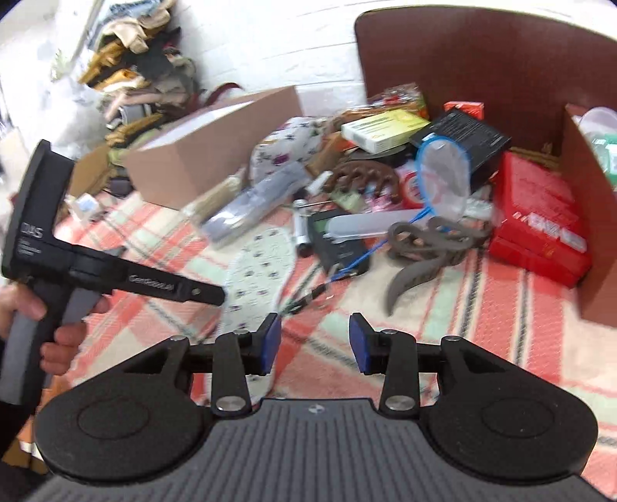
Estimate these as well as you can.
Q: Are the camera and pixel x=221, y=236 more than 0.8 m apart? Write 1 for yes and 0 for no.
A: 0
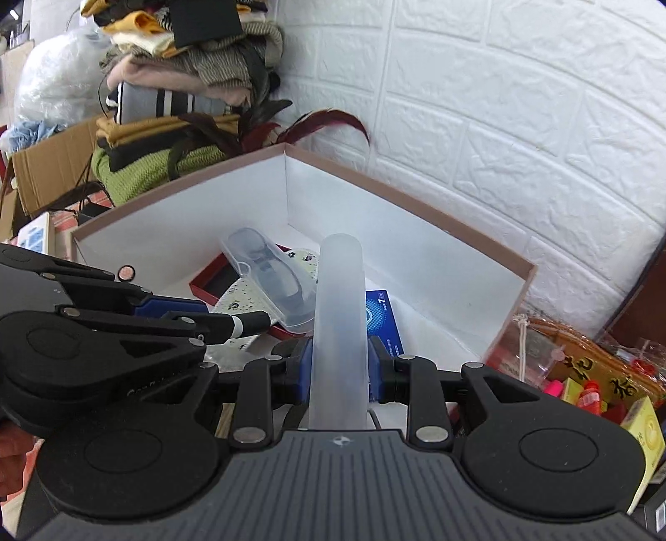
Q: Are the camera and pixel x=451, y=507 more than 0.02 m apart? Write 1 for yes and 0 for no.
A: 1
